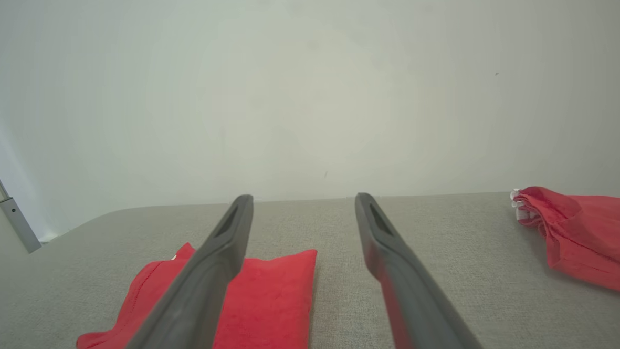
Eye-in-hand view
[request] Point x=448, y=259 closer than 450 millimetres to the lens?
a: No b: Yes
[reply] b
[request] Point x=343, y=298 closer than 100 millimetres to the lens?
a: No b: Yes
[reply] a
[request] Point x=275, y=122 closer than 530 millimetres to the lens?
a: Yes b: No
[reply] b
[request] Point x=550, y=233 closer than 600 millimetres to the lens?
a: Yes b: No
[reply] a
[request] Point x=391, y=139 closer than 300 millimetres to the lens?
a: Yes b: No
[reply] b
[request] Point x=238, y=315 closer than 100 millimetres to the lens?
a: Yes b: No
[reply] b
